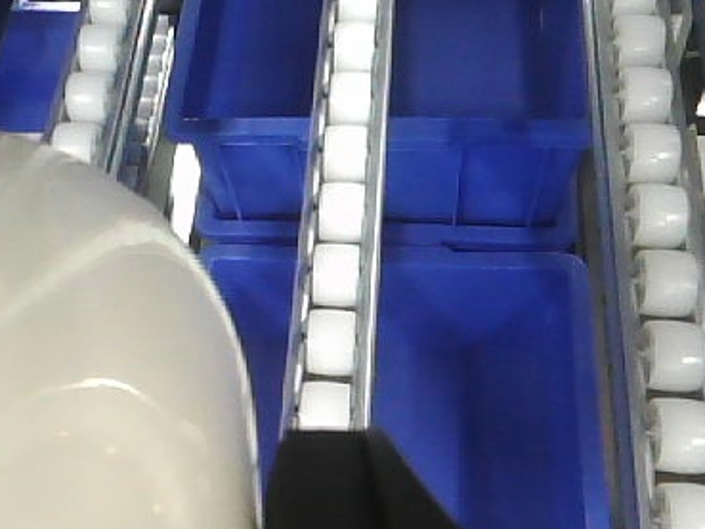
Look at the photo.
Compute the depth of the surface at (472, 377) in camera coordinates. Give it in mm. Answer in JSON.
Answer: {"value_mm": 905}
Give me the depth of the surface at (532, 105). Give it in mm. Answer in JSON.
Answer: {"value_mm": 884}
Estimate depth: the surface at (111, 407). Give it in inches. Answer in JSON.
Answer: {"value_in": 3}
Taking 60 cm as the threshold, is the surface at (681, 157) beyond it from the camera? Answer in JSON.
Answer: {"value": false}
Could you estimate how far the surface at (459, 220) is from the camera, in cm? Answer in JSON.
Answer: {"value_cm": 84}
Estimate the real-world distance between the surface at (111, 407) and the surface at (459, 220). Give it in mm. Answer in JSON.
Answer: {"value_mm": 763}
